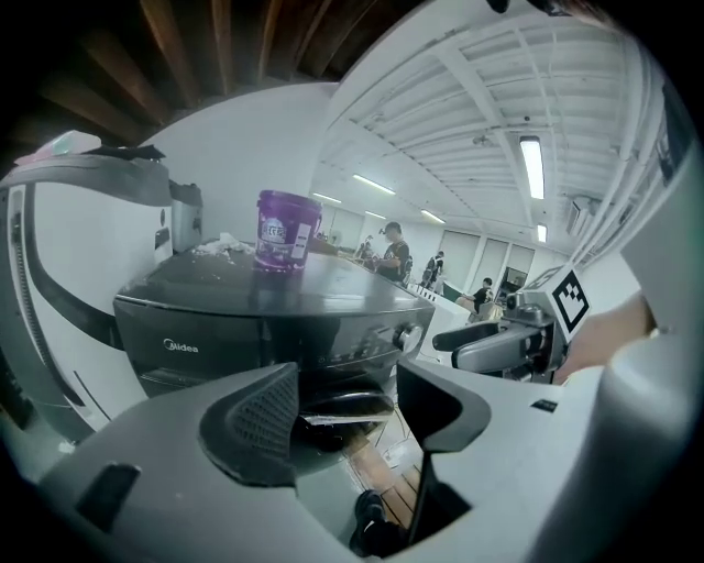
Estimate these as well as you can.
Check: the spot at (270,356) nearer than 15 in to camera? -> Yes.
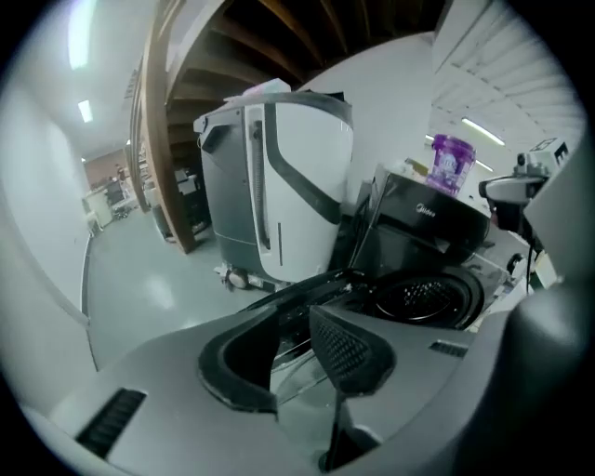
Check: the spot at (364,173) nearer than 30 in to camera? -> No.
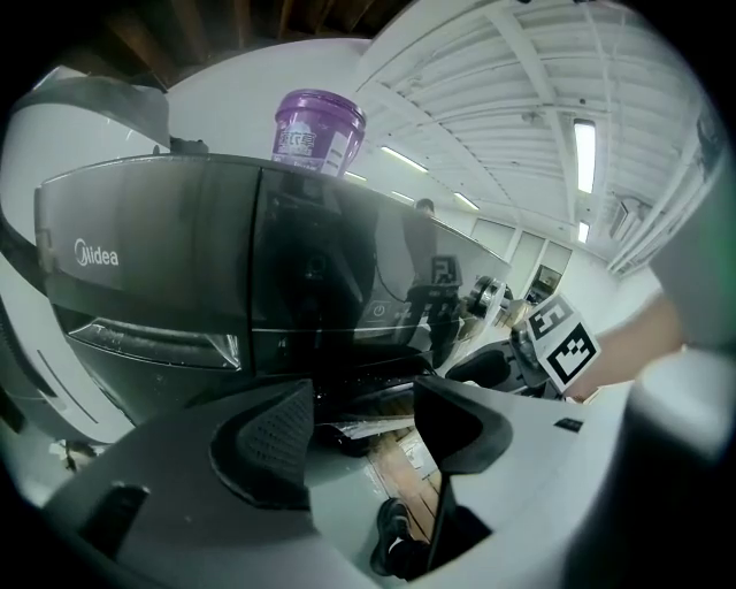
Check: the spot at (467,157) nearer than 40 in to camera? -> No.
